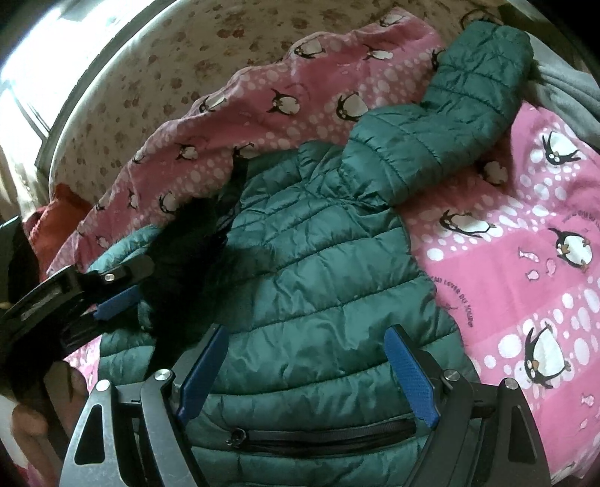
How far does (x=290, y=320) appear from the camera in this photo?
0.156 metres

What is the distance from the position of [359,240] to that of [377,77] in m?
0.287

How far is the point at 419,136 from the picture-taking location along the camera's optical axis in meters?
0.177

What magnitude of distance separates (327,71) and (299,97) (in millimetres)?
67

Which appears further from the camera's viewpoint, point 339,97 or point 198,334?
point 339,97

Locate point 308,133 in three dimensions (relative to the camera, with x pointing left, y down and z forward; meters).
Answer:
(-0.010, -0.203, 0.317)

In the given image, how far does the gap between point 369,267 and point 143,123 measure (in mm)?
508

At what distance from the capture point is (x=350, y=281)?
0.152 metres

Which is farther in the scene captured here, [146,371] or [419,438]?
[146,371]

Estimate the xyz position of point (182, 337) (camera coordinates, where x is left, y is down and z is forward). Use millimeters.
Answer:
(112, 68, 189)

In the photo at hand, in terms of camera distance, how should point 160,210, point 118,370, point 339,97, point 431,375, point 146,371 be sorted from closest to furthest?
point 431,375, point 146,371, point 118,370, point 339,97, point 160,210

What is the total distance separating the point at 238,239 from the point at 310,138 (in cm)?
19.8

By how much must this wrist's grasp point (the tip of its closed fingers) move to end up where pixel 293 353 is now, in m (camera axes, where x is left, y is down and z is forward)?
(0.007, 0.018, 0.009)

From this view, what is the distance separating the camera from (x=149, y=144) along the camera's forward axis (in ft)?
1.024

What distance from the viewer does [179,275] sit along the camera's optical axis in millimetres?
209

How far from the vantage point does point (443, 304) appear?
0.458 feet

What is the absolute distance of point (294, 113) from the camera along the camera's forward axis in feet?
0.981

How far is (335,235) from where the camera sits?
0.182 m

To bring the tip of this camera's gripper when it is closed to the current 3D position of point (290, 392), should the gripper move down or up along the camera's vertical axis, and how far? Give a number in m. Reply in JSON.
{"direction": "down", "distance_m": 0.040}

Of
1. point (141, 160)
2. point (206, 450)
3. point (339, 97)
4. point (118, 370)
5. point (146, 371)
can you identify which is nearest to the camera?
point (206, 450)

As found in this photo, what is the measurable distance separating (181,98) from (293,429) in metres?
0.504

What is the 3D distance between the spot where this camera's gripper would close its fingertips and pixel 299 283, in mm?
47

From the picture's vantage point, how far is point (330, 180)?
0.725ft

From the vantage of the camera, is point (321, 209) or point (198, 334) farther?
point (321, 209)

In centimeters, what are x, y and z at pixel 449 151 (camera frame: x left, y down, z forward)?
(-13.6, -10.5, 16.3)

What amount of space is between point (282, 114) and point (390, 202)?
0.802ft

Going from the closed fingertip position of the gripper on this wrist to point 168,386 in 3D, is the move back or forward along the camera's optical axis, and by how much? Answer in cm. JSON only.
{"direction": "back", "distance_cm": 6.4}
